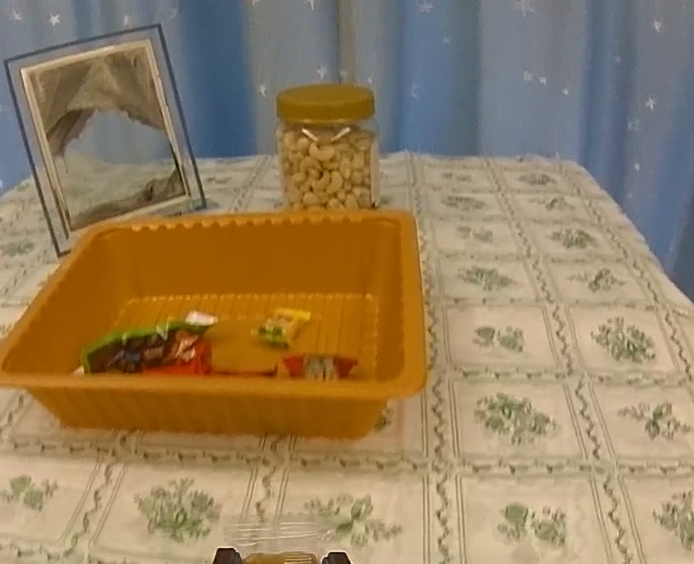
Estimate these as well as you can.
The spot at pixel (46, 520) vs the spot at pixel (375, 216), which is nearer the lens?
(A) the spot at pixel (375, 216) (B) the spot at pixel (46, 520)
(B) the spot at pixel (46, 520)
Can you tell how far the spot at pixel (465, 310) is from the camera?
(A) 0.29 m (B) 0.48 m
(B) 0.48 m
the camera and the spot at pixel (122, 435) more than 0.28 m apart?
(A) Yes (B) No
(A) Yes
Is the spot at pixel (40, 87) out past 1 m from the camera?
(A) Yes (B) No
(B) No
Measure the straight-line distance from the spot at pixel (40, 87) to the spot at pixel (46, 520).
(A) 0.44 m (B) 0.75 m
(A) 0.44 m
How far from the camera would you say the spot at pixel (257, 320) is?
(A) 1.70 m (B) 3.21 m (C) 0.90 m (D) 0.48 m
(D) 0.48 m
